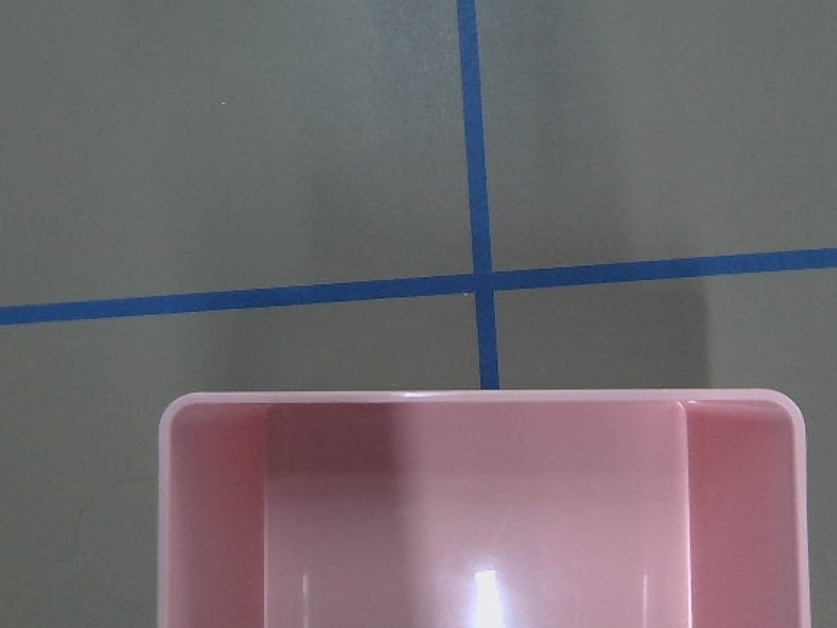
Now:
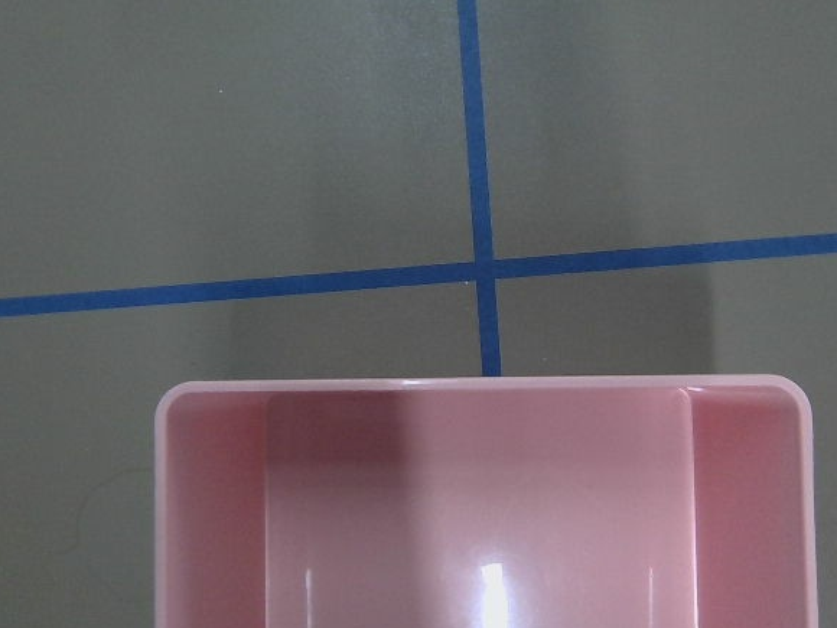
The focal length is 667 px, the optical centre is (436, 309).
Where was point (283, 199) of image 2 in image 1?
[284, 211]
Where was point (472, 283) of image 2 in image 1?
[471, 295]
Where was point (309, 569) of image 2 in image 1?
[306, 576]
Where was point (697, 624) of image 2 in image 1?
out of view
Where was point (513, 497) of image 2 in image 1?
[510, 507]
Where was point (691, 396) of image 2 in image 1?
[687, 409]
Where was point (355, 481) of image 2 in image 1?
[354, 490]
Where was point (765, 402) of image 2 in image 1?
[759, 416]
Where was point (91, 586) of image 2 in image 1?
[90, 594]
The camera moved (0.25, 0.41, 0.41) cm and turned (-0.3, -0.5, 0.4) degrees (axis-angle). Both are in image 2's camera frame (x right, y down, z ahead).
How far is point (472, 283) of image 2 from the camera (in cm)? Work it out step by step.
In image 1: (471, 295)
Lens distortion: small
Without the rotation = (471, 295) rotated by (0.3, 0.5, -0.4) degrees = (477, 291)
Shift in y = 291 − 283 = 8 px, too small to triangulate
Estimated depth ≈ 35.7 cm
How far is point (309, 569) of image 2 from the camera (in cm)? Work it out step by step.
In image 1: (306, 576)
Lens distortion: small
Without the rotation = (306, 576) rotated by (0.3, 0.5, -0.4) degrees = (314, 572)
Shift in x = 314 − 309 = 5 px, too small to triangulate
Estimated depth ≈ 35.4 cm
